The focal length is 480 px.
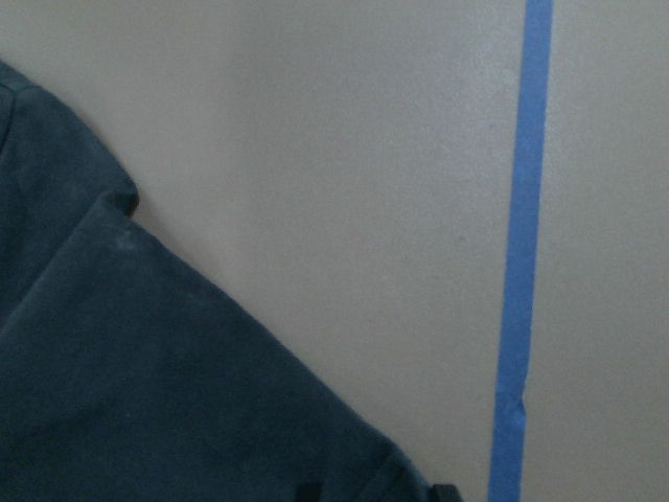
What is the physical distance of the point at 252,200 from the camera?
0.607ft

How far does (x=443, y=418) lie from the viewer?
6.36 inches

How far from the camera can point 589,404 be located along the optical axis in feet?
0.516

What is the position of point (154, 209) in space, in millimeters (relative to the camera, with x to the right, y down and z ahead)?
(-71, -16, 189)

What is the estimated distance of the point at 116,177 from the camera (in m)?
0.191

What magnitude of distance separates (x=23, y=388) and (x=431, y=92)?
182 millimetres

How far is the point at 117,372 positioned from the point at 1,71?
13.8 cm

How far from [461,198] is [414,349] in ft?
0.187

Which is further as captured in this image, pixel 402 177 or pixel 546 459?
pixel 402 177

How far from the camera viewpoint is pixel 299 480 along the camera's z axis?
15.8 cm

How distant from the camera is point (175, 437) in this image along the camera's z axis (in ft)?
0.543

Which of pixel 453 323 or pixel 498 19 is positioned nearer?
pixel 453 323

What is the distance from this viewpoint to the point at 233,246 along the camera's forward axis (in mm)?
182

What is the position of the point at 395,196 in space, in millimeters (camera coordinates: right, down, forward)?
(22, -20, 179)

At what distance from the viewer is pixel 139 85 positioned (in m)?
0.201

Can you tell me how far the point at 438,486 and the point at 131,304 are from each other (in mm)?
122

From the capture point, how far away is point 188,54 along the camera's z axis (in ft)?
0.659

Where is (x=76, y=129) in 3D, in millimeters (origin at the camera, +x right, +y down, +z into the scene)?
(-105, -49, 195)

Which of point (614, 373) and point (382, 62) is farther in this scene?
point (382, 62)

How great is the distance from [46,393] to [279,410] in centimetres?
8.2

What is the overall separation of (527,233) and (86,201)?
0.166 m
